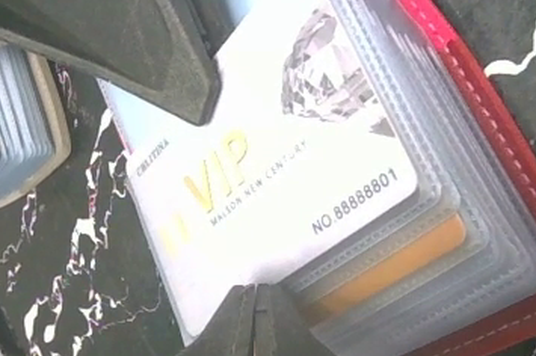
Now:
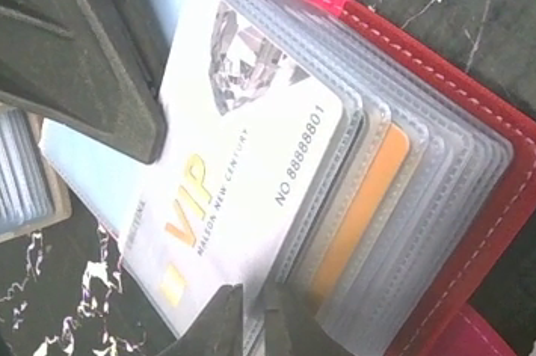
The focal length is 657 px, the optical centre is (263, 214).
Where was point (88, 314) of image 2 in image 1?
[76, 272]
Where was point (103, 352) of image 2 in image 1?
[88, 309]
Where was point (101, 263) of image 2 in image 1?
[90, 219]
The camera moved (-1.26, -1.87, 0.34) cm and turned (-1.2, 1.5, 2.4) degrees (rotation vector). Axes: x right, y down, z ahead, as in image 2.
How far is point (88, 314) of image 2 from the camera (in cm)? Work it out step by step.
In image 1: (76, 272)
Lens distortion: small
Without the rotation = (76, 272) rotated by (1.2, -1.5, -2.4) degrees = (60, 267)
Shift in y = 267 − 314 = -47 px
Pixels from centre = 267 − 214 = 53 px
Depth = (focal length × move down − pixels from centre × move ahead) ÷ shift = (657 × (-1.87) − 53 × 0.34) ÷ (-47) = (-1228.59 − 18.02) ÷ (-47) = -1246.61 ÷ (-47) = 26.5 cm
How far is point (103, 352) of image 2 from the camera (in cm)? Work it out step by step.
In image 1: (88, 309)
Lens distortion: small
Without the rotation = (88, 309) rotated by (1.2, -1.5, -2.4) degrees = (74, 303)
Shift in y = 303 − 352 = -49 px
Pixels from centre = 303 − 214 = 89 px
Depth = (focal length × move down − pixels from centre × move ahead) ÷ shift = (657 × (-1.87) − 89 × 0.34) ÷ (-49) = (-1228.59 − 30.26) ÷ (-49) = -1258.85 ÷ (-49) = 25.7 cm
